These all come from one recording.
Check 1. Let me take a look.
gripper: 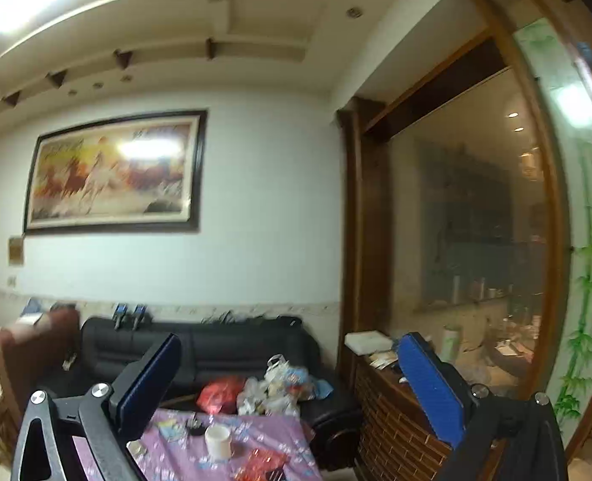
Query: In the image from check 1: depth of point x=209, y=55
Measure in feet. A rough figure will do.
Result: 5 feet
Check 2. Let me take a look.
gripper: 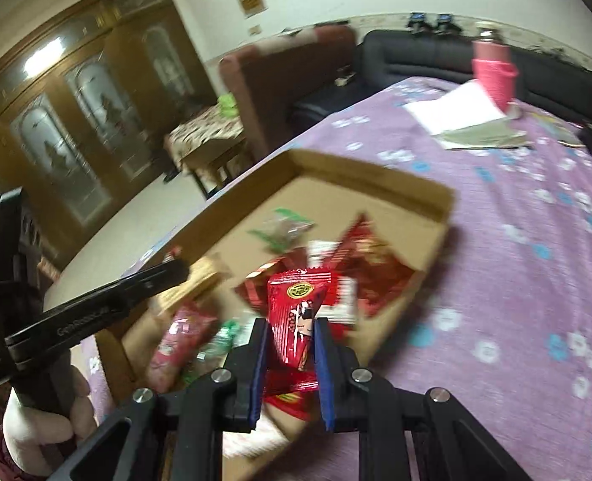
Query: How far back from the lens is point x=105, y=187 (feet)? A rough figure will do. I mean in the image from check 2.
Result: 8 feet
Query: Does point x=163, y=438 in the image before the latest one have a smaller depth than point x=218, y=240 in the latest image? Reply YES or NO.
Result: NO
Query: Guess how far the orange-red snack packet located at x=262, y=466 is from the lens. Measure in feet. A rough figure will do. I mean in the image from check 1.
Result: 2 feet
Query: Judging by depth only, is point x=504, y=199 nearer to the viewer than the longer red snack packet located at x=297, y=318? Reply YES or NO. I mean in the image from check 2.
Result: NO
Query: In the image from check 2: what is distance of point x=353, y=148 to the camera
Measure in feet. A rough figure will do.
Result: 1 foot
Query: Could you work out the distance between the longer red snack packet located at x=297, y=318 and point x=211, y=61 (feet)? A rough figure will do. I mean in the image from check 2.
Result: 11 feet
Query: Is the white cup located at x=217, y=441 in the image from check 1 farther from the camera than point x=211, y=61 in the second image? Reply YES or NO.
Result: NO
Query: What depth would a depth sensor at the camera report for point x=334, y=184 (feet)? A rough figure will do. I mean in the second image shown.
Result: 1 foot
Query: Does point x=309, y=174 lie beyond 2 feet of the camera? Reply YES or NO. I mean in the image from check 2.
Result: NO
